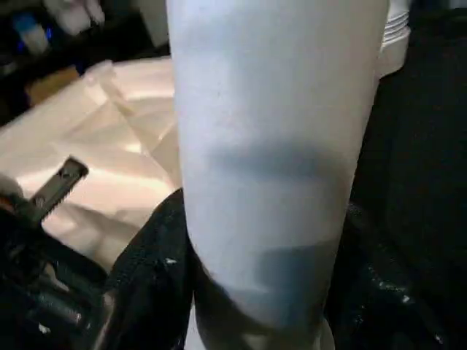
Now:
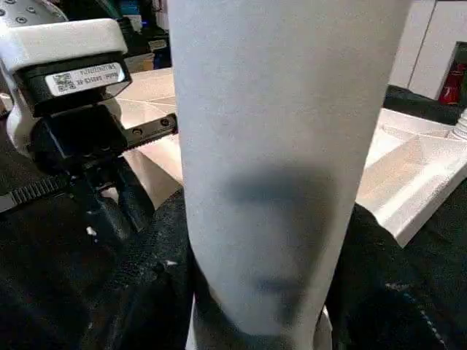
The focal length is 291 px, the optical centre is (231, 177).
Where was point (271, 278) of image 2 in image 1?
moved
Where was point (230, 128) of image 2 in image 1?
moved
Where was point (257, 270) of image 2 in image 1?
moved
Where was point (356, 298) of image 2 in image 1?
on the gripper
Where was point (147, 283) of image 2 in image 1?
on the gripper
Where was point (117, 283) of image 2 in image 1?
on the gripper
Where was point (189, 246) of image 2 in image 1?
on the gripper
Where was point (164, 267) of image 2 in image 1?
on the gripper
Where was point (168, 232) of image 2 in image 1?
on the gripper
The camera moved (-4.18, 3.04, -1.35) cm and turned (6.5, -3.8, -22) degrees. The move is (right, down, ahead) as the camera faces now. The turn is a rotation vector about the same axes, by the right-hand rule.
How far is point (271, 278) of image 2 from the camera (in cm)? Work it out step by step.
In image 1: it moved, so can't triangulate
Depth ≈ 6.2 cm
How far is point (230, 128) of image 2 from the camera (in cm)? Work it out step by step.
In image 1: it moved, so can't triangulate
Depth ≈ 4.9 cm
